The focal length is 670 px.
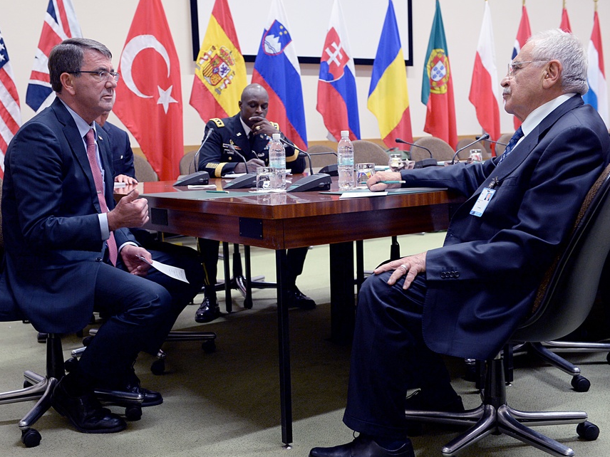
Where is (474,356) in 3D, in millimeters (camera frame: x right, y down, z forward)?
(394, 299, 1562)

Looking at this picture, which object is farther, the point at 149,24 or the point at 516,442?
the point at 149,24

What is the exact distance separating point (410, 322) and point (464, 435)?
1.17ft

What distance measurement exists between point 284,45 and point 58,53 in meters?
3.84

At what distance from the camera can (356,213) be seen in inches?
74.7

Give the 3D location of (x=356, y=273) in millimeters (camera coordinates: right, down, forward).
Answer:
(246, 216, 3178)

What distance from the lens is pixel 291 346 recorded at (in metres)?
2.85

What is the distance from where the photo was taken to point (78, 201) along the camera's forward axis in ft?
6.73

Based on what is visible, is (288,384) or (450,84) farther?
(450,84)

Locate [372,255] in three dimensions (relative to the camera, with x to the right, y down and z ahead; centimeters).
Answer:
(55, 22, 542)

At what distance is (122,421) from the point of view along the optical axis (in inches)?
79.8

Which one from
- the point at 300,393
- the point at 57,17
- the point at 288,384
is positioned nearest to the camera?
the point at 288,384

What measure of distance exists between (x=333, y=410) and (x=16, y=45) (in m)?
4.71

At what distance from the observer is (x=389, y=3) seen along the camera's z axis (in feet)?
21.0

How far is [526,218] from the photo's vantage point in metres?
1.58

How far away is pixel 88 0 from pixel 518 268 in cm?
529

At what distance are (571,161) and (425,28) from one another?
21.8ft

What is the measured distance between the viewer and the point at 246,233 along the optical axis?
5.98 ft

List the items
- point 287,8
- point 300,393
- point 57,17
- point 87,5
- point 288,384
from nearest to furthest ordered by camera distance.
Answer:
point 288,384
point 300,393
point 57,17
point 87,5
point 287,8

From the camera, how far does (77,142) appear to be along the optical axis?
205 centimetres

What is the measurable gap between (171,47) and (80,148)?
3.56 m

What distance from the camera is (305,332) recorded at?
3.13 meters

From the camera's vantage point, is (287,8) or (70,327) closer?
(70,327)
